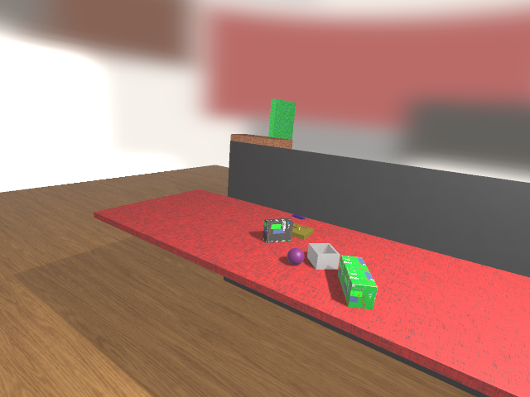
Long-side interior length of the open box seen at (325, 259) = 7 cm
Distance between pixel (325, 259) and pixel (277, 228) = 24 cm
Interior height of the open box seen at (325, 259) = 5 cm
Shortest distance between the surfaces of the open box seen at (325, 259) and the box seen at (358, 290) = 3 cm
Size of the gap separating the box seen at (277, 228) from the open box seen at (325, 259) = 14 cm
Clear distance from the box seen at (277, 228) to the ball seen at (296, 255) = 15 cm
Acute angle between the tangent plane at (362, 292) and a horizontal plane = 90 deg
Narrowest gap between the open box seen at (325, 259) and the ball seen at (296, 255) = 3 cm
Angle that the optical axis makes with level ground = 16 deg
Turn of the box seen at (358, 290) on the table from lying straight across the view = 85 deg
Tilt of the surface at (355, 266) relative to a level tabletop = 0 deg
